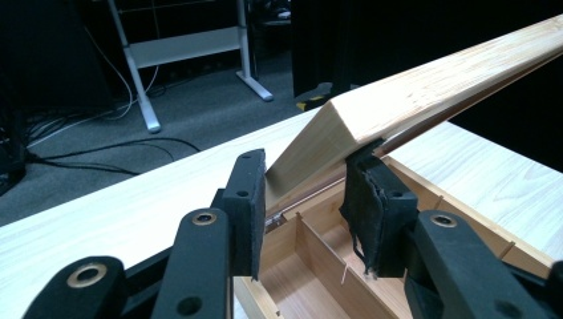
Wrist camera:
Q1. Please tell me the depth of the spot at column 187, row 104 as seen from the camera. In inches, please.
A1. around 75.9 in

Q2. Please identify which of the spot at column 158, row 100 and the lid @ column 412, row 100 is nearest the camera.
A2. the lid @ column 412, row 100

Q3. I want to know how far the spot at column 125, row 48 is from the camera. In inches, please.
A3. around 63.4 in

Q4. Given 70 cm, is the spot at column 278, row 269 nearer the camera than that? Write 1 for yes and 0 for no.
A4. 1

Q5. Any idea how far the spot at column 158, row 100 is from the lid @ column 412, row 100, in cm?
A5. around 212.7 cm

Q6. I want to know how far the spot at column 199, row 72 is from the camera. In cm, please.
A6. around 234.5 cm

